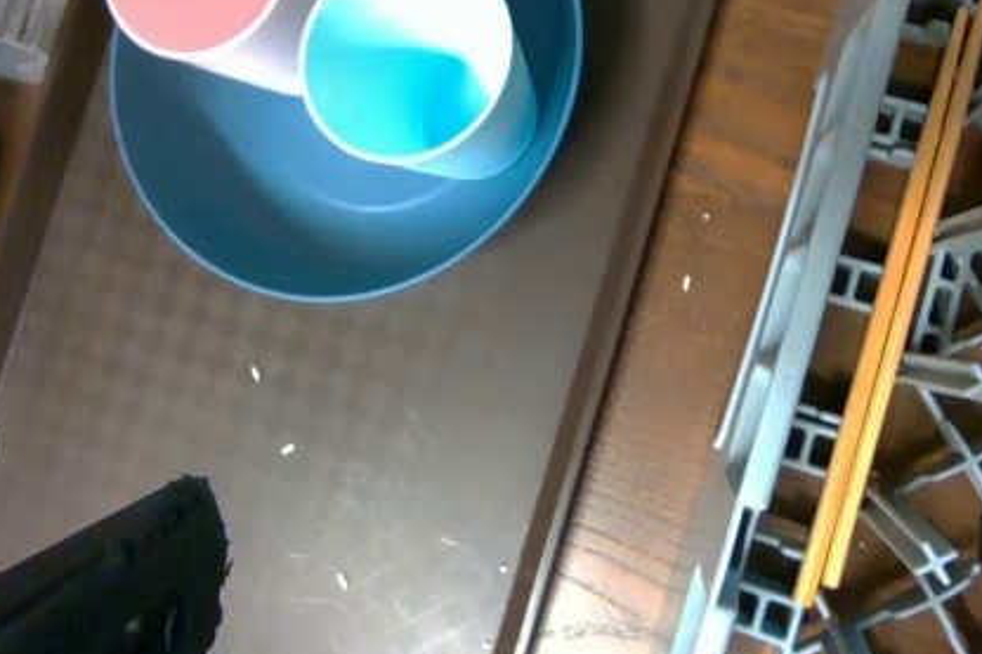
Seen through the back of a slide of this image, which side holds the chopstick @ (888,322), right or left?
left

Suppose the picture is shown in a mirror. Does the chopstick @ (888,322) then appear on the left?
yes

